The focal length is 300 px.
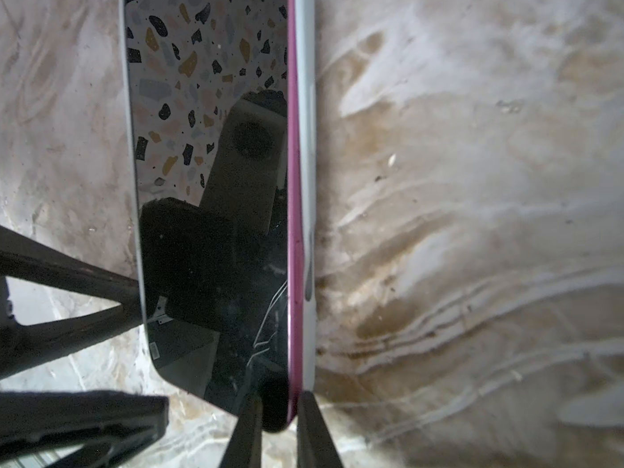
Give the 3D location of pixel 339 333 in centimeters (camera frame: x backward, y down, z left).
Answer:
(-10.0, 3.1, -0.8)

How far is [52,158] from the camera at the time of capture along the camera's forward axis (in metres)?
0.146

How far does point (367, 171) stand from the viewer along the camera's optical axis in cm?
8.9

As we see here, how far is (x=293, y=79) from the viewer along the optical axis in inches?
3.41

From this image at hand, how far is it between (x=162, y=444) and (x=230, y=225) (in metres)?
0.121

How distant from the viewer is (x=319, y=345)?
0.103m

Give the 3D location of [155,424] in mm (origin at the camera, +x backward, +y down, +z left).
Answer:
(-85, 54, 48)

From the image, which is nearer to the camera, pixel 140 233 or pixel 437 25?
pixel 437 25

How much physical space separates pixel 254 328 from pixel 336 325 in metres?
0.027

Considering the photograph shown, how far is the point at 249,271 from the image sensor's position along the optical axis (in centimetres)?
9.9

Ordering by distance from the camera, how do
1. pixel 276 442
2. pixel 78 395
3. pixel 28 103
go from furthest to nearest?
1. pixel 28 103
2. pixel 276 442
3. pixel 78 395

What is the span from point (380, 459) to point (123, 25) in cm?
17.1

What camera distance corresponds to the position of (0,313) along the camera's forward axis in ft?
0.344

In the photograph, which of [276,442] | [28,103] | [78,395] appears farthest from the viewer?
[28,103]

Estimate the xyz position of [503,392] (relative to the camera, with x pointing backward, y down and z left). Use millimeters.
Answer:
(-85, 40, -50)

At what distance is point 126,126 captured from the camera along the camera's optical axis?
0.113 meters

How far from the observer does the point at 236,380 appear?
10.4 cm

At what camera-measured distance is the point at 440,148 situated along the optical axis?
0.082 m

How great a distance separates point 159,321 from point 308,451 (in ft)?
0.265

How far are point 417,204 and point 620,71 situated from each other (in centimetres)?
4.5

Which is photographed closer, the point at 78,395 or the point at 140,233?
the point at 78,395

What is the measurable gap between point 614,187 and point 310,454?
0.086 meters

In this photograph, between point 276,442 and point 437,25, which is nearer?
point 437,25
